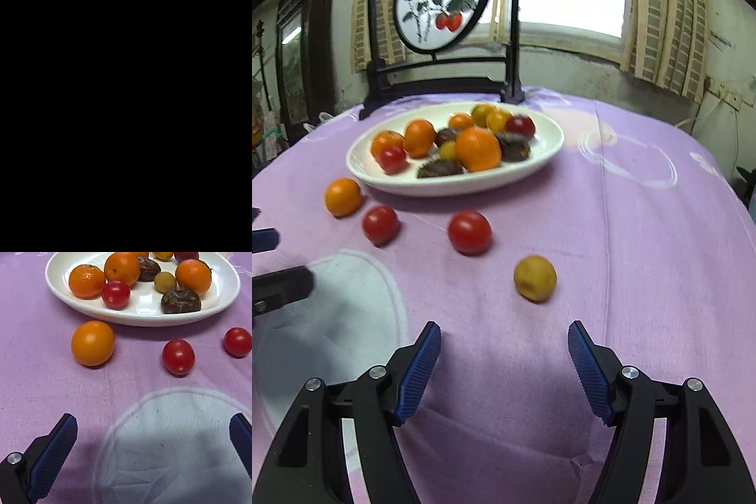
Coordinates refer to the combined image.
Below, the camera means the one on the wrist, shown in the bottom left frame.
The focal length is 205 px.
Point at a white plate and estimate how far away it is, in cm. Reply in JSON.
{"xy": [226, 299], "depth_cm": 21.0}
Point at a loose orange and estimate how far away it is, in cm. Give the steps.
Pixel: (93, 343)
Edges: (93, 320), (93, 367)
Apparent size = 367 - 320 = 47 px
Actual size ≈ 3.9 cm
Depth = focal length * actual size / apparent size = 205 * 3.9 / 47 = 17.0 cm
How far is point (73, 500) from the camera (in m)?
0.109
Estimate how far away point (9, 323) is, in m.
0.196
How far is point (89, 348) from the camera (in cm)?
15.6
